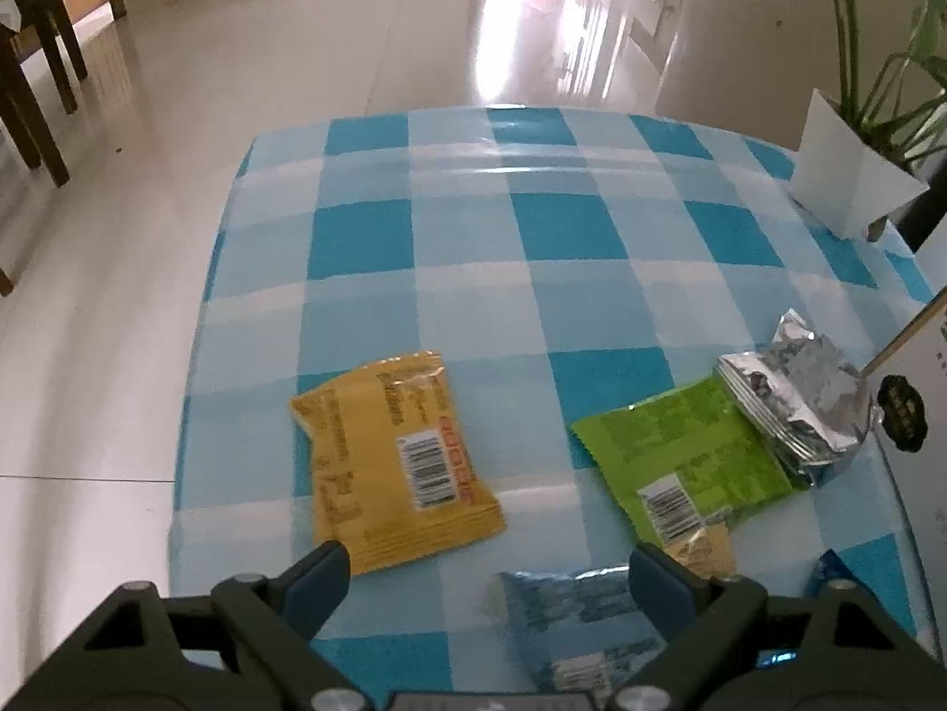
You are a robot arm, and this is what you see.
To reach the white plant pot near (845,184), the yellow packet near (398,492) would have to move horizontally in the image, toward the right.
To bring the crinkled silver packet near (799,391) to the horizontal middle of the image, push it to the left.
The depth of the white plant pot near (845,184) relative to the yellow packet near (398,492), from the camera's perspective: farther.
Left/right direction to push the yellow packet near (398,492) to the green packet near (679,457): right.
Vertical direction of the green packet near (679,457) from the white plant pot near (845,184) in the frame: down
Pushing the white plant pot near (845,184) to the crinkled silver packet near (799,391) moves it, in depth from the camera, closer
